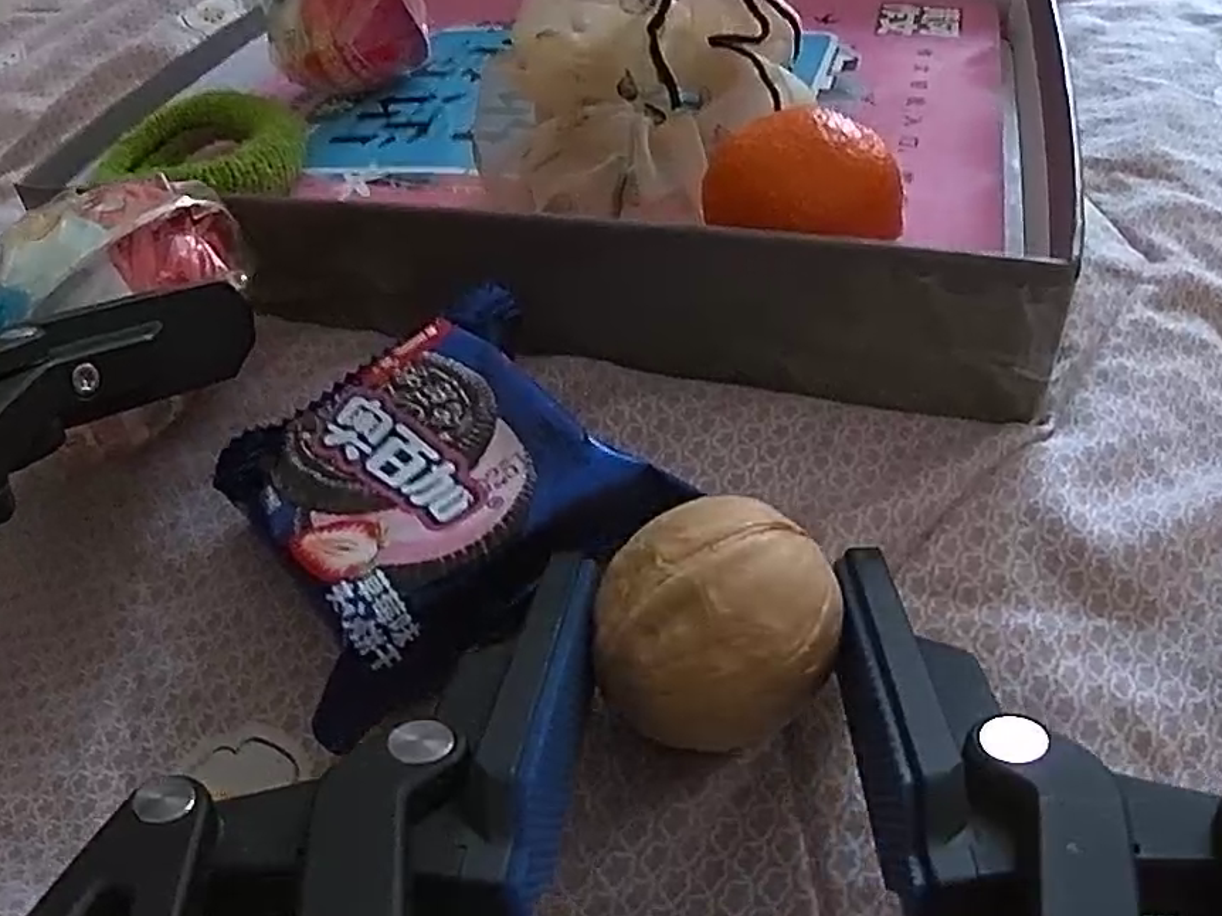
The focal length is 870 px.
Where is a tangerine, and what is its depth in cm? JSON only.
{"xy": [796, 169], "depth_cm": 16.1}
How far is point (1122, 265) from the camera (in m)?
0.198
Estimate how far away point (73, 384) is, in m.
0.110
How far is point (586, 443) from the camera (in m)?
0.131
